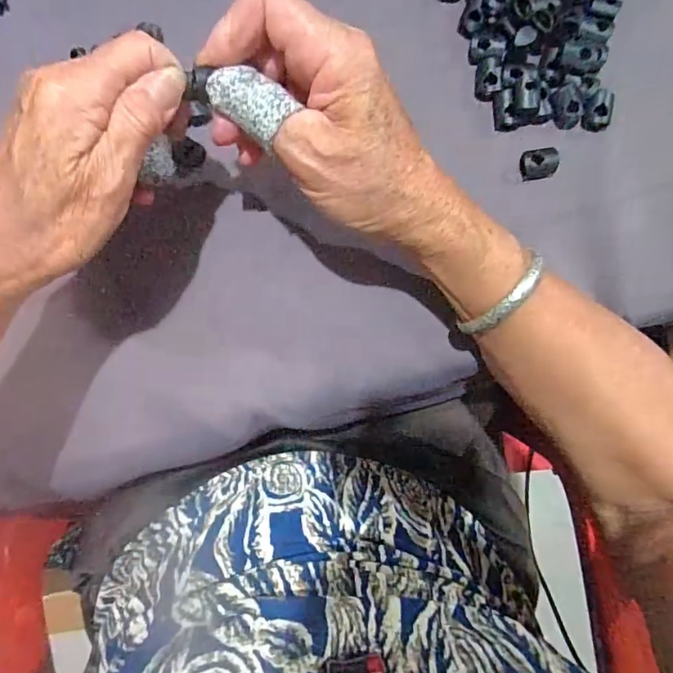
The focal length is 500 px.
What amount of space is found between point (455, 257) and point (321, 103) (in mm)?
90

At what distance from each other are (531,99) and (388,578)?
28.1cm

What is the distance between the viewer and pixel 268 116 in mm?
214

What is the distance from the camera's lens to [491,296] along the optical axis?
9.73 inches

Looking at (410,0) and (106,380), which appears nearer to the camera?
(106,380)

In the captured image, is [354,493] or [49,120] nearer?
[49,120]

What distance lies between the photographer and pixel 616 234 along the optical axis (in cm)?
30.2

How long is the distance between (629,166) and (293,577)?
0.31 m

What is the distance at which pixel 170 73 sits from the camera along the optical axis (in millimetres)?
220

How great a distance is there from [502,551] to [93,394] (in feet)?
0.99

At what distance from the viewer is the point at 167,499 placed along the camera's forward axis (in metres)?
0.37

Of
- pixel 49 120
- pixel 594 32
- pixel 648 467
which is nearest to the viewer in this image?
pixel 49 120

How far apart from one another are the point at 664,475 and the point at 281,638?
204mm

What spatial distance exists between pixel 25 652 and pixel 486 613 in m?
0.32

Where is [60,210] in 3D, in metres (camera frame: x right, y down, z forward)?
(-0.110, -0.050, 0.199)

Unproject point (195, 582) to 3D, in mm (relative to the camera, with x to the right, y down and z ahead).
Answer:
(-86, 149, 296)

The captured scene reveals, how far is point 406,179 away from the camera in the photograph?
21.8 centimetres

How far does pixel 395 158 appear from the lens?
215mm

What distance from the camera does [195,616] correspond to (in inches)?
10.53

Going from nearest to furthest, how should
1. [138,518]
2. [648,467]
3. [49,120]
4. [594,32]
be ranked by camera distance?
[49,120] < [648,467] < [594,32] < [138,518]

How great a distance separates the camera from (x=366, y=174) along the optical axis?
0.21 m

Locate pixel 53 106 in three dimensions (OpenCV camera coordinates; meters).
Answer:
(-0.107, -0.087, 0.191)
